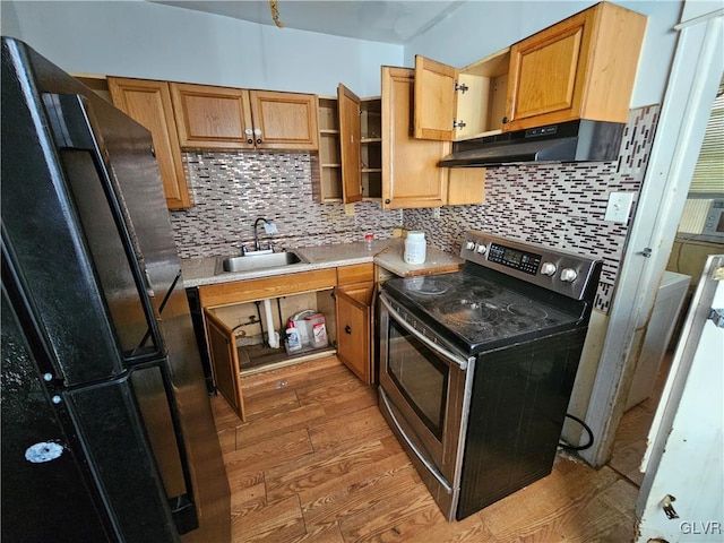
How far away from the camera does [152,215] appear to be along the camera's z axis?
2.90 ft

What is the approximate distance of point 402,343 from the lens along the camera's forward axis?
1.54 metres

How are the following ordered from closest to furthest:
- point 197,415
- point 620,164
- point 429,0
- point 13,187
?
point 13,187 < point 197,415 < point 620,164 < point 429,0

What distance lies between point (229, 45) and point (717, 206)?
386 centimetres

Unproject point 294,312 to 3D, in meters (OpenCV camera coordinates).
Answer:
(-0.61, 0.37, 2.69)

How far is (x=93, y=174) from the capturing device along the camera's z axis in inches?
22.3

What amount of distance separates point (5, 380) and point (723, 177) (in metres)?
3.92

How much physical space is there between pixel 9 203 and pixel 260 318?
2.23 meters

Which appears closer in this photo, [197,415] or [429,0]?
[197,415]

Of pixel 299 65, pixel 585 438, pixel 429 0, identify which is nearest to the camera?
pixel 585 438

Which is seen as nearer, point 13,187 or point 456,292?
point 13,187

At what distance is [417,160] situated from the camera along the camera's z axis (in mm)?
1823

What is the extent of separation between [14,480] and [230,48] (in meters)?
2.40

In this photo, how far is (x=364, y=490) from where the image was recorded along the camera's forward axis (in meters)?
1.44

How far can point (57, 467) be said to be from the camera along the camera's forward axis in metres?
0.57

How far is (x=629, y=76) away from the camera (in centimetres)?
115

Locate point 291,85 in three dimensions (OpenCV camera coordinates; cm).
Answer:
(-52, -137, 220)

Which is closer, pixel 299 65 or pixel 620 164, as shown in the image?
pixel 620 164

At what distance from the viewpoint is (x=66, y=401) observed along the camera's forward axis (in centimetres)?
55

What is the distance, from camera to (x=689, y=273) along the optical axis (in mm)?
2549

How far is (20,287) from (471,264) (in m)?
1.88

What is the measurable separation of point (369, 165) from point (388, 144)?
0.74 meters

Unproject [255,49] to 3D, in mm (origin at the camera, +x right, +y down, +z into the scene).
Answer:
(-740, -1538, 2068)
